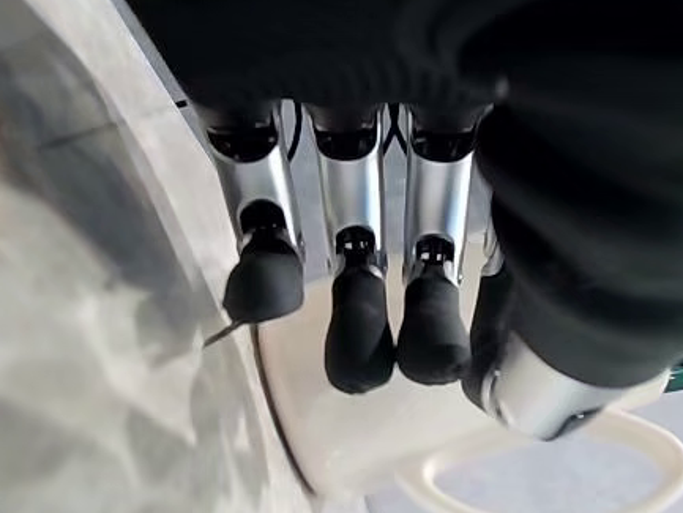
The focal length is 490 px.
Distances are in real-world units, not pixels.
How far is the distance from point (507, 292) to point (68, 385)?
8.0 centimetres

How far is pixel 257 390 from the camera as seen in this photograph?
177 millimetres

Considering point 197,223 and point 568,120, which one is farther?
point 197,223

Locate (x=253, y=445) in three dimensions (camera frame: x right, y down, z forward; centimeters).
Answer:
(-2.7, 5.9, 15.1)

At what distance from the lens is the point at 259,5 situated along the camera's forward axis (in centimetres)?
6.5

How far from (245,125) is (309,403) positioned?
108mm

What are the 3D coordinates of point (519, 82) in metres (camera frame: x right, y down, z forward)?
(0.020, -0.019, 0.055)

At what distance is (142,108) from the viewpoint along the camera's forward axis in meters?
0.165

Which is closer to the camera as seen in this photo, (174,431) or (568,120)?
(568,120)

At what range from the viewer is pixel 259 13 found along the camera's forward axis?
0.216ft

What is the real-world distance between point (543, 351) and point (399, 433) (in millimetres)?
111

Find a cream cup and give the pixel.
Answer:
(362, 442)

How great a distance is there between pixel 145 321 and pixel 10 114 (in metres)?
0.044

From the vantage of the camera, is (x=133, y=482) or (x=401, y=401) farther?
(x=401, y=401)

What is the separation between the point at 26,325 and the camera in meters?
0.077

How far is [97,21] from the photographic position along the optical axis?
0.156 metres

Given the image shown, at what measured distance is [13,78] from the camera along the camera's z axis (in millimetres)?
101

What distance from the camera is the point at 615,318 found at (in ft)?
0.228
